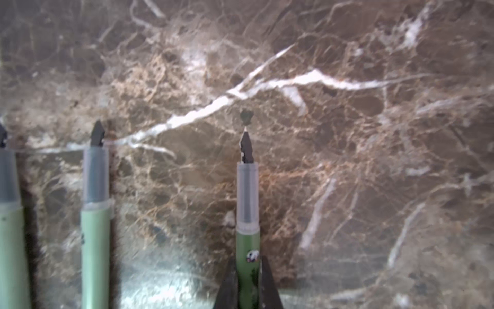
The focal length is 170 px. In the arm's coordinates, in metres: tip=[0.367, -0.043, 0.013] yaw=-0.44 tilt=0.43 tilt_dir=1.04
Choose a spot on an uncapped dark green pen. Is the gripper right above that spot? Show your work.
Uncapped dark green pen: pixel (247, 240)
Going straight down, the gripper lands at: (254, 255)
Error right in the image ≈ -0.004 m
Error up in the image ≈ 0.014 m
Image right, in the arm's axes = (cos(yaw), sin(yaw)) = (cos(-0.44), sin(-0.44)) = (0.905, -0.426)
Image up, in the arm's axes = (-sin(yaw), cos(yaw)) = (0.426, 0.905)
Move = error right * image right + error up * image up = -0.004 * (0.905, -0.426) + 0.014 * (0.426, 0.905) = (0.002, 0.014) m
Target = tip + move = (0.367, -0.043) + (0.002, 0.014) = (0.369, -0.029) m
Distance to move = sqrt(0.002^2 + 0.014^2) = 0.014 m
Lined up (within 0.02 m)? 0.014 < 0.02, so yes
